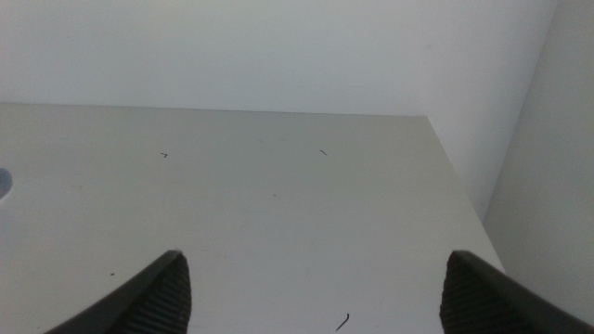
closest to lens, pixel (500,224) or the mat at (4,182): the mat at (4,182)
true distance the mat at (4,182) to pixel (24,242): 95 millimetres
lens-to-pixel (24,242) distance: 416 millimetres
